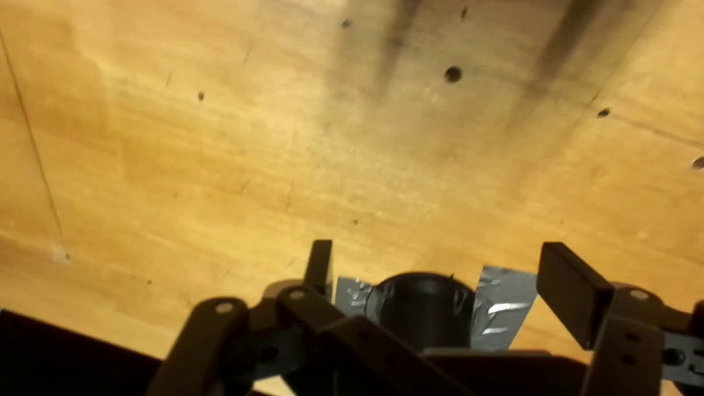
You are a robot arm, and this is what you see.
(1) Identify the one closer to the camera: the spot at pixel column 510, row 89 or the spot at pixel column 338, row 255.
Solution: the spot at pixel column 510, row 89
(2) From the camera, how far is the spot at pixel column 15, row 76? Give it in millimetres.
Solution: ~302 mm
(3) Which is at less depth: the spot at pixel column 627, row 156 or the spot at pixel column 157, row 331?
Solution: the spot at pixel column 627, row 156
(4) depth check: the spot at pixel column 116, row 117 beyond the spot at pixel column 583, row 366?
Solution: yes
(5) Not the pixel distance, the real one: how far is the spot at pixel column 627, row 156 from the spot at pixel column 157, row 331? Give it in millimetres.
Solution: ~477 mm
